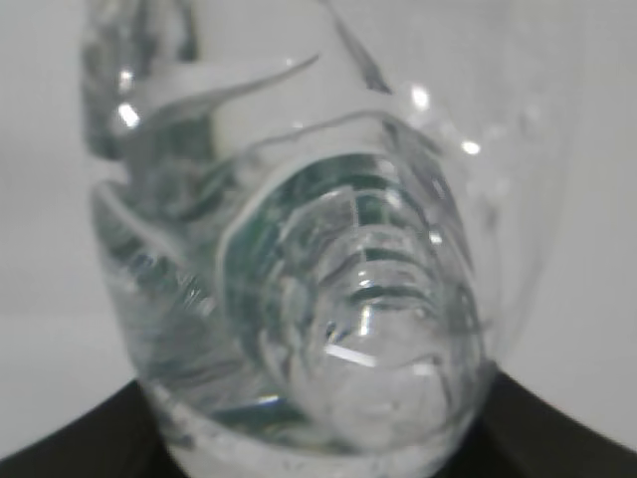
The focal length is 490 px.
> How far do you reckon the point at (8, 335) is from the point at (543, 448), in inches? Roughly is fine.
14 in
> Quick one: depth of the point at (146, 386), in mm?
82 mm
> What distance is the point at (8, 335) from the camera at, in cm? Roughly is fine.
33 cm
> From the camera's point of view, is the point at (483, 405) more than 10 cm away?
no
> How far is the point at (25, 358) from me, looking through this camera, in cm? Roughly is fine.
33 cm
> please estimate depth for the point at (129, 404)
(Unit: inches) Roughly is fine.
3 in
